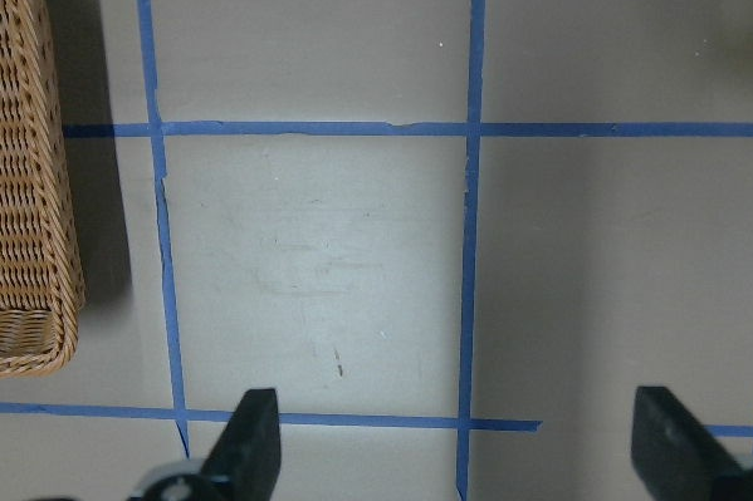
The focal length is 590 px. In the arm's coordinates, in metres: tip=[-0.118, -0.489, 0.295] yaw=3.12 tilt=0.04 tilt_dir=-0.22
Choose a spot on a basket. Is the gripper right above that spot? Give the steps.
Basket: pixel (29, 342)
Going straight down, the gripper lands at: (450, 231)
Offset right in the image: about -0.307 m
Offset up in the image: about -0.069 m
Image right, in the arm's axes = (cos(yaw), sin(yaw)) = (cos(3.12), sin(3.12)) = (-1.000, 0.022)
Image up, in the arm's axes = (-sin(yaw), cos(yaw)) = (-0.022, -1.000)
Move = offset right * image right + offset up * image up = -0.307 * (-1.000, 0.022) + (-0.069) * (-0.022, -1.000) = (0.309, 0.062) m
Goal = tip + move = (-0.118, -0.489) + (0.309, 0.062) = (0.191, -0.427) m
Distance to move = sqrt(0.309^2 + 0.062^2) = 0.315 m
Lined up (within 0.02 m)? 0.315 >= 0.02, so no
